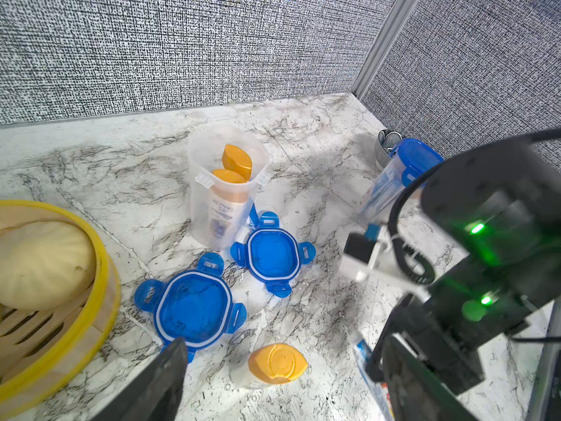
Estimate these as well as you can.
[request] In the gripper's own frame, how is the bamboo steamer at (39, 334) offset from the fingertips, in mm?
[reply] 206 mm to the left, 88 mm down, 74 mm forward
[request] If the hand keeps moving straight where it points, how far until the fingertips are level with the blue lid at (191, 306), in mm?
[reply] 136 mm
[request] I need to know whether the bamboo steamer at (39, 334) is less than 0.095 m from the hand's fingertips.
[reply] no
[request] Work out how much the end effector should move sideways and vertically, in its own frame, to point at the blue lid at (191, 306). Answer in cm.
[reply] 10.2 cm to the left, 12.4 cm down
